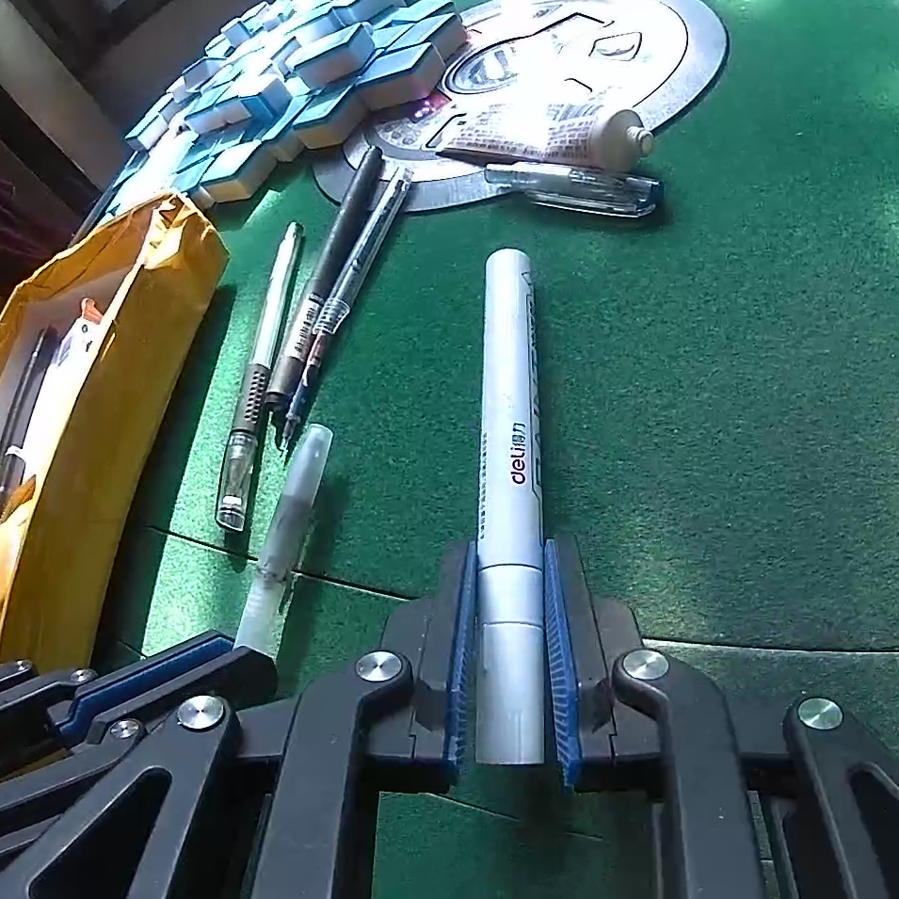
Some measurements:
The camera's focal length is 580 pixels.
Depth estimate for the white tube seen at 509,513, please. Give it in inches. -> I'd estimate 5.0 inches.
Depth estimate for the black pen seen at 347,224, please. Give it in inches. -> I'd estimate 9.0 inches.
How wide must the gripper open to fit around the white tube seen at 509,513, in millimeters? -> It measures about 14 millimeters.
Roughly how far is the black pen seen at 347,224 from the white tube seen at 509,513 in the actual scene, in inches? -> They're about 6.2 inches apart.
